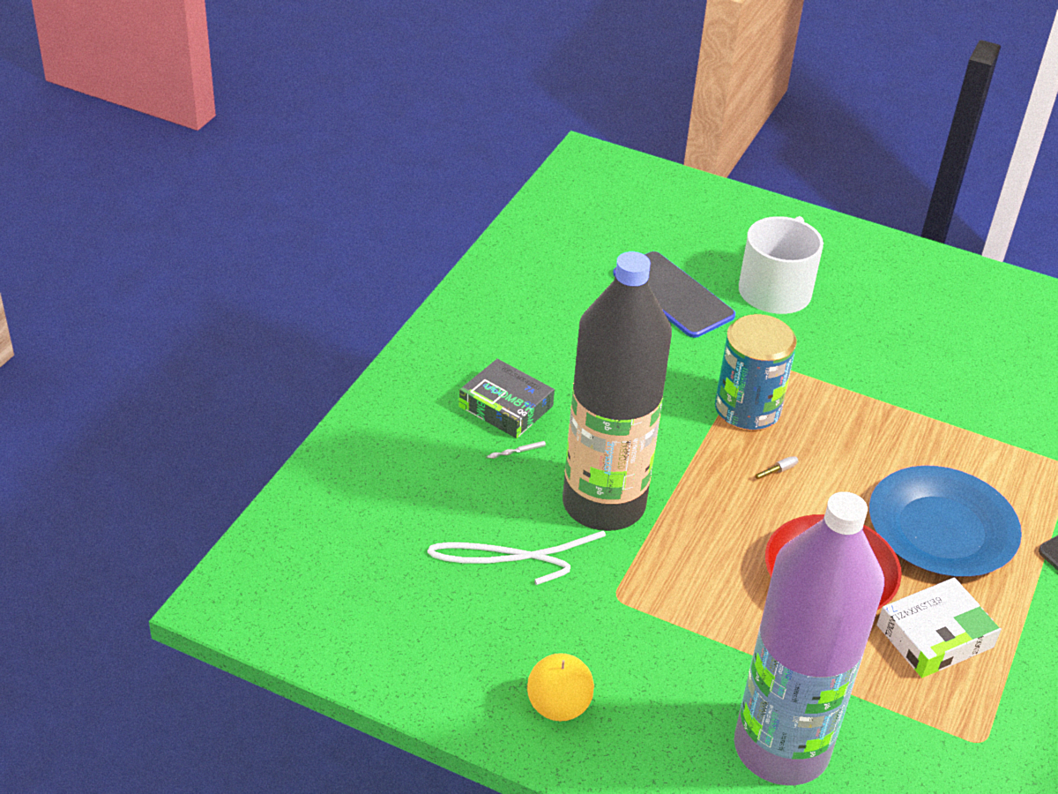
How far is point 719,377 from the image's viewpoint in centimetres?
171.8

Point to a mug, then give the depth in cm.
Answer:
(780, 276), 184.2 cm

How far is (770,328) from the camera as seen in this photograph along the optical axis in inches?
66.27

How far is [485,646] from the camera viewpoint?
4.876ft

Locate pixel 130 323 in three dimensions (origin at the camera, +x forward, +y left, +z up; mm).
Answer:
(2745, 695, 128)

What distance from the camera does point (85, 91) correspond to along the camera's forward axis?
10.723 ft

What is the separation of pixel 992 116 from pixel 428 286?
1.360m

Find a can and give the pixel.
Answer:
(755, 371)

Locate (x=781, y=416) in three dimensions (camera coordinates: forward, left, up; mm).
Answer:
(1744, -280, -22)

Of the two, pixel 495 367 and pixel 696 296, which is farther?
pixel 696 296

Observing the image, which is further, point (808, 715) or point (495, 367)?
point (495, 367)

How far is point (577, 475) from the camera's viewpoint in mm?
1571

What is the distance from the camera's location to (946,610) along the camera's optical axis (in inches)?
59.45

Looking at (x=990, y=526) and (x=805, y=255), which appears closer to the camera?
(x=990, y=526)

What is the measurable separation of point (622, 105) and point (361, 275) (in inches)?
31.58

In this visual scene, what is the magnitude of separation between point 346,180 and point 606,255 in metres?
1.263

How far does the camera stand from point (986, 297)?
6.310ft

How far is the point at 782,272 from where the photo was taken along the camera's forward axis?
183.7 centimetres

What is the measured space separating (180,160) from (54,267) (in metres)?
0.396
